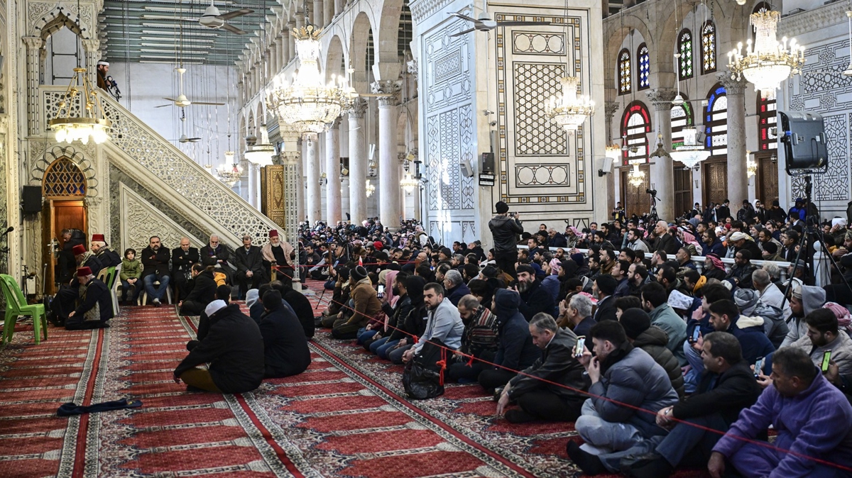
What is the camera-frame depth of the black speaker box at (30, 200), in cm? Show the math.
Edge pixels: (32, 185), (32, 214)
Actual size parallel to the image plane ≈ 33.5 cm
Size in the image = 214 − 185 = 29 px
Focal length ≈ 840 px
Depth = focal length × actual size / size in the image = 840 × 33.5 / 29 = 970.3 cm
